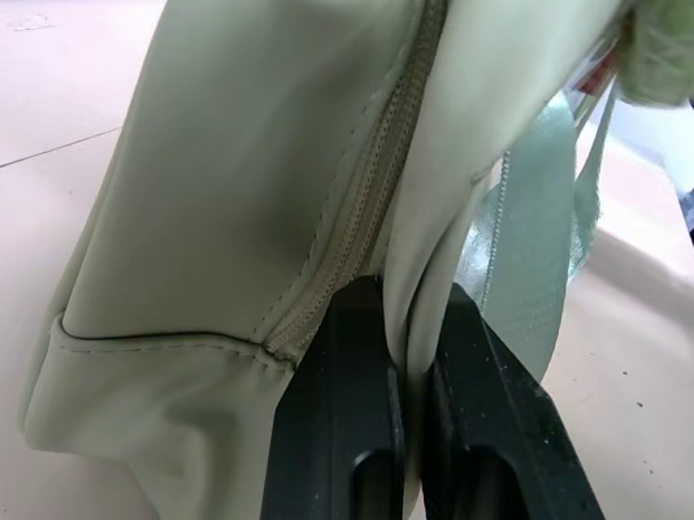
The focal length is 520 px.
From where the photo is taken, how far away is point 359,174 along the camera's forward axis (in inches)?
3.28

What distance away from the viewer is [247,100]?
0.245 ft

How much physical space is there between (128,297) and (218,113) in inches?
1.51

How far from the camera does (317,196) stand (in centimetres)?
8.7

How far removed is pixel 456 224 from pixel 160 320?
6.0 centimetres

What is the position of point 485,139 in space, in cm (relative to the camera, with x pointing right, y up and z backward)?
(1.7, 1.5, -6.3)

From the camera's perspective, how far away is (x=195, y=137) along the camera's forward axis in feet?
0.251

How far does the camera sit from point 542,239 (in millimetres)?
121

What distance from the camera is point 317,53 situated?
0.233 ft

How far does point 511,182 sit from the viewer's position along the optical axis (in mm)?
112

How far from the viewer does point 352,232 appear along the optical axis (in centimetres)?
8.8

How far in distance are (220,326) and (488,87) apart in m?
0.066

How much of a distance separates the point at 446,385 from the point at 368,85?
0.143 ft

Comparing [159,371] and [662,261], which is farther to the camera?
[662,261]

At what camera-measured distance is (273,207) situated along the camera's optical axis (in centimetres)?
8.8

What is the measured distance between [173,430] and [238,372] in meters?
0.020

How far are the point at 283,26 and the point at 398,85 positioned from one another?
18mm

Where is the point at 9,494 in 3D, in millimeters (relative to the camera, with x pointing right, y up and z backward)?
(-85, -59, -126)

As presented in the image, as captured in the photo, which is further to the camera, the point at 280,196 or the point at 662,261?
the point at 662,261

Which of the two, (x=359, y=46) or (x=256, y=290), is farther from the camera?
(x=256, y=290)

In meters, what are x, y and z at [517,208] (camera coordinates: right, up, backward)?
(0.038, 0.012, -0.115)

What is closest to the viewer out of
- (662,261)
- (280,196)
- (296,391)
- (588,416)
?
(296,391)

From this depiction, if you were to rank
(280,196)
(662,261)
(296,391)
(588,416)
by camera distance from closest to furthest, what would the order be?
(296,391)
(280,196)
(588,416)
(662,261)
